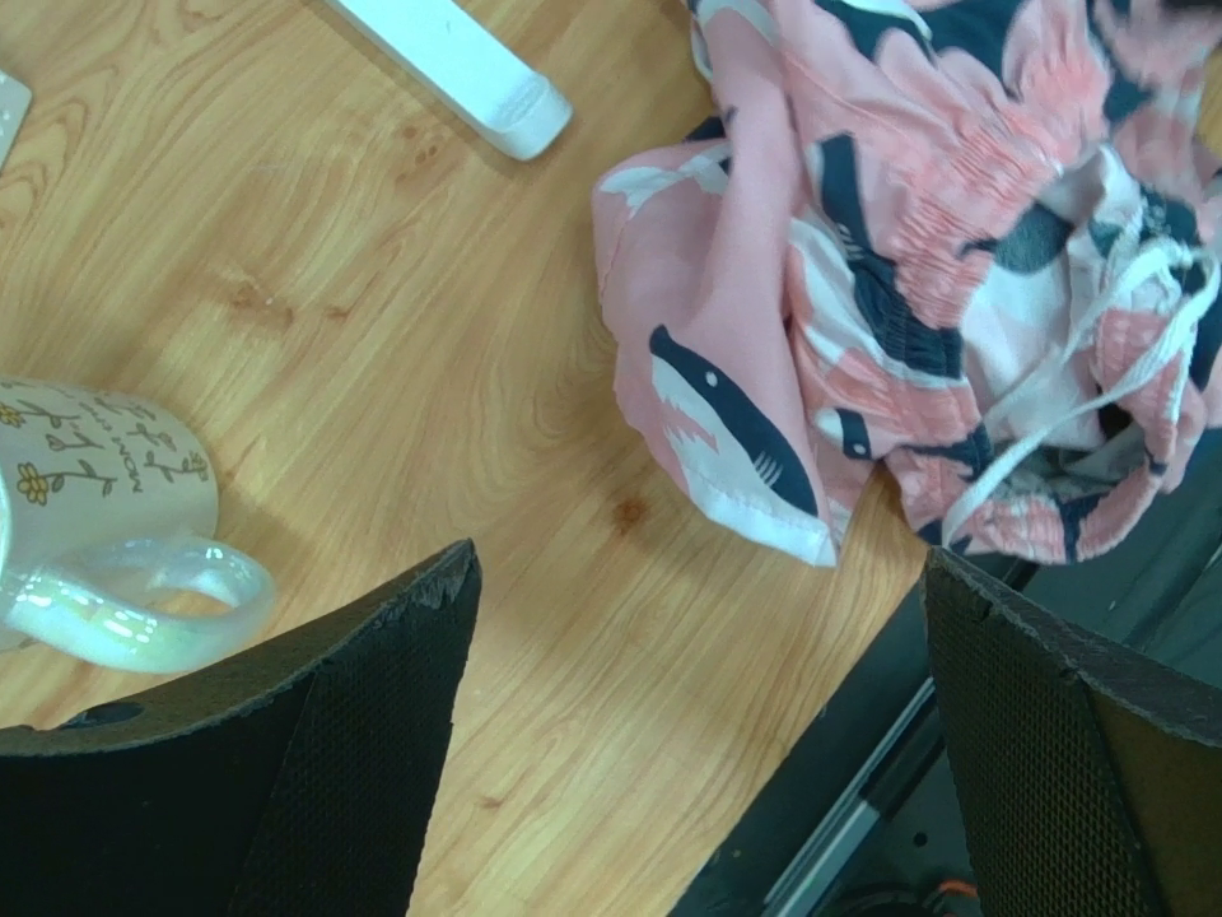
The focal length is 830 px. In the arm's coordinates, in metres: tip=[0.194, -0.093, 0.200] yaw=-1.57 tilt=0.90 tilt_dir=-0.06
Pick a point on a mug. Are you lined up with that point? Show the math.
Mug: pixel (45, 479)
Going straight down, the gripper lands at: (665, 522)
Error right in the image ≈ -0.172 m
Error up in the image ≈ 0.014 m
Image right, in the arm's axes = (cos(yaw), sin(yaw)) = (cos(-1.57), sin(-1.57)) = (0.001, -1.000)
Image up, in the arm's axes = (-sin(yaw), cos(yaw)) = (1.000, 0.001)
Move = error right · image right + error up · image up = -0.172 · (0.001, -1.000) + 0.014 · (1.000, 0.001) = (0.014, 0.172) m
New position = tip + move = (0.194, -0.093) + (0.014, 0.172) = (0.208, 0.079) m
Distance to move = √(0.014² + 0.172²) = 0.173 m
Lined up (within 0.02 m)? 0.173 ≥ 0.02, so no
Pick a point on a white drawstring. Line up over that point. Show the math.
White drawstring: pixel (1165, 256)
Going straight down, the gripper lands at: (665, 522)
Error right in the image ≈ 0.142 m
Error up in the image ≈ 0.085 m
Image right, in the arm's axes = (cos(yaw), sin(yaw)) = (cos(-1.57), sin(-1.57)) = (0.001, -1.000)
Image up, in the arm's axes = (-sin(yaw), cos(yaw)) = (1.000, 0.001)
Move = error right · image right + error up · image up = 0.142 · (0.001, -1.000) + 0.085 · (1.000, 0.001) = (0.085, -0.142) m
New position = tip + move = (0.194, -0.093) + (0.085, -0.142) = (0.279, -0.235) m
Distance to move = √(0.085² + (-0.142)²) = 0.165 m
Lined up before moving (within 0.02 m)? 0.165 ≥ 0.02, so no
